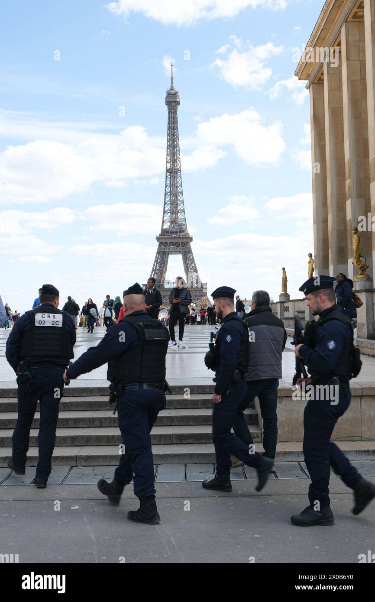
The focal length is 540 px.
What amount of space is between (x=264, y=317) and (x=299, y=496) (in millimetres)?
1912

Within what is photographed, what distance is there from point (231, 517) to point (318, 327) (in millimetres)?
1785

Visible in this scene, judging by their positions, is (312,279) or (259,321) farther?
(259,321)

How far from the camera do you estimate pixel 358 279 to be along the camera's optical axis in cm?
1483

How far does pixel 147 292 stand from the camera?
12125 millimetres

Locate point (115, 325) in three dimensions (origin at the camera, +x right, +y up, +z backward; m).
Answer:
(-0.63, -0.22, -4.75)

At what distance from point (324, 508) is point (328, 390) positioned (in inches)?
37.9

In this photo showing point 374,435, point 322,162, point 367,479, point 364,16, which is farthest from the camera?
point 322,162

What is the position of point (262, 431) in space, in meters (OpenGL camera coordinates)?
(0.94, -1.63, -6.78)

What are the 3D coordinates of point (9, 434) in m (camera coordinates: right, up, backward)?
(-2.23, -1.67, -6.74)

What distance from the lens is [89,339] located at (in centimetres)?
1864

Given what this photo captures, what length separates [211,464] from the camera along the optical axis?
6.24 meters

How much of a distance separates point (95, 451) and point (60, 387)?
117 centimetres

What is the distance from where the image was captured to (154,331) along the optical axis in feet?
15.7

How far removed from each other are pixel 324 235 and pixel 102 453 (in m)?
22.0

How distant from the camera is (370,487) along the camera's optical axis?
4.45 m

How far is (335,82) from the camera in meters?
23.6

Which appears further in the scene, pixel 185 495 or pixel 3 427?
pixel 3 427

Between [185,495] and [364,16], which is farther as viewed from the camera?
[364,16]

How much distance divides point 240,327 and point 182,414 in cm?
241

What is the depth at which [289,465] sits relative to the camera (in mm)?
6137

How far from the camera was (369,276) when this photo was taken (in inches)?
604

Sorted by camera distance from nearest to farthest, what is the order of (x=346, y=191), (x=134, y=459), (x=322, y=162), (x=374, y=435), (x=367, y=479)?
(x=134, y=459), (x=367, y=479), (x=374, y=435), (x=346, y=191), (x=322, y=162)
